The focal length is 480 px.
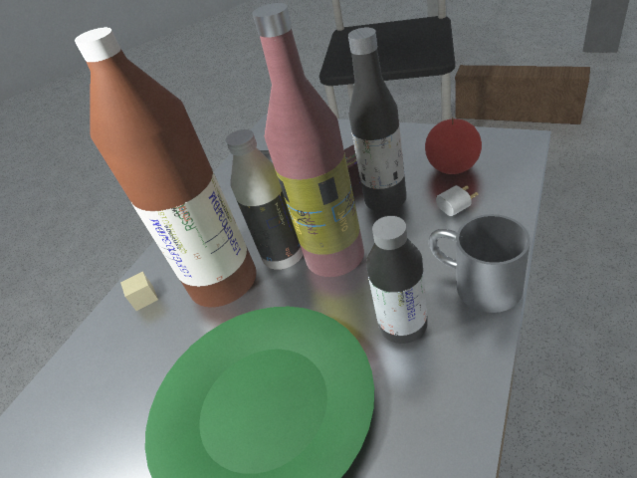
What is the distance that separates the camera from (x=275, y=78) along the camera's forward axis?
0.439m

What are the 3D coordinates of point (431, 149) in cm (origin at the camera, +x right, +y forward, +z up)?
(15.5, 65.0, 12.2)

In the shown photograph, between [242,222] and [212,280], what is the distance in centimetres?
15.5

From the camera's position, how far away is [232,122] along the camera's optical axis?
7.979 ft

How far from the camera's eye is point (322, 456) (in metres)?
0.424

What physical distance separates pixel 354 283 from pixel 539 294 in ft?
3.198

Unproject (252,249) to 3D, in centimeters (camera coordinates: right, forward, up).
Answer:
(-8.8, 65.3, -1.4)

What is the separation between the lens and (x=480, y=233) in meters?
0.515

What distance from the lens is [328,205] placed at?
1.680ft

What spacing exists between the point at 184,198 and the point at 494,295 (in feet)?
1.071

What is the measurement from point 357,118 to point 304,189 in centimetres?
13.0

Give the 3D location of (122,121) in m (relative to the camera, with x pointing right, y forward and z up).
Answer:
(-0.168, 0.430, 0.101)

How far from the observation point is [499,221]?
49.9 cm

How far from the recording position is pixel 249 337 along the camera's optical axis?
21.10 inches

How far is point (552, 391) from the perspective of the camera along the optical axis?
1.134 metres

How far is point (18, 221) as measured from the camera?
2168 mm

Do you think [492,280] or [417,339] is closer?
[492,280]

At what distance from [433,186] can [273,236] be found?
0.803ft

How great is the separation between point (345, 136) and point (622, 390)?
2.995 feet
